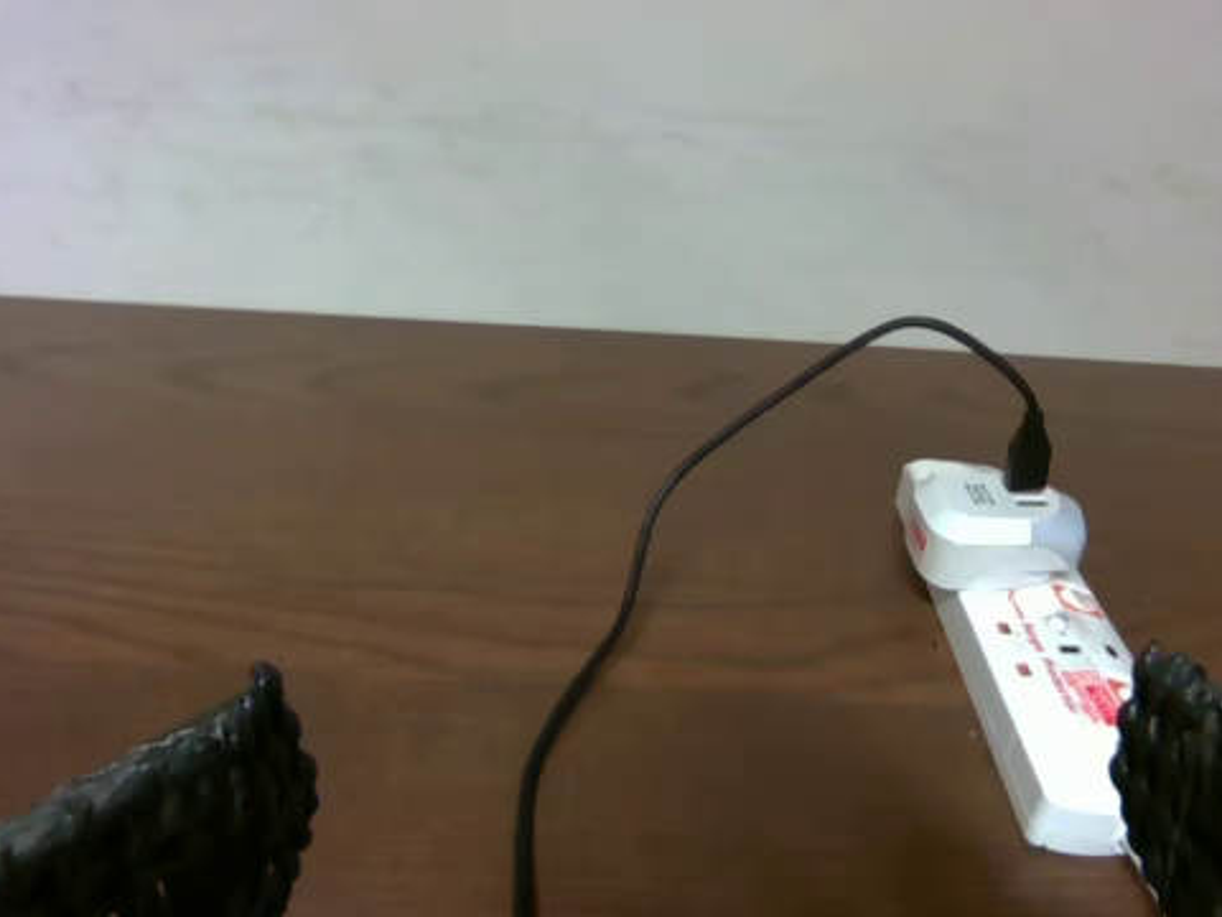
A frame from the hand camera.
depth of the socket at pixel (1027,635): 315 mm
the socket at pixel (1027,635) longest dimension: 153 mm
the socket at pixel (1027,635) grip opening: 63 mm
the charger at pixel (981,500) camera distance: 339 mm
